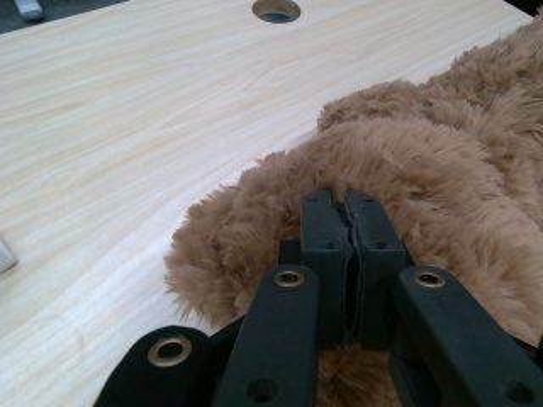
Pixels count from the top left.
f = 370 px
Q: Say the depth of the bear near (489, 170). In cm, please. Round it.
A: approximately 11 cm
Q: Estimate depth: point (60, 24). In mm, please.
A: approximately 346 mm
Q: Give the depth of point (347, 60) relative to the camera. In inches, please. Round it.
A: approximately 13 in
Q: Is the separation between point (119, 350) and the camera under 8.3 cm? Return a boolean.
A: false
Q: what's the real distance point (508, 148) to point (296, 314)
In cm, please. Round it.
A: approximately 10 cm
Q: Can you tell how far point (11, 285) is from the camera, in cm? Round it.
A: approximately 21 cm
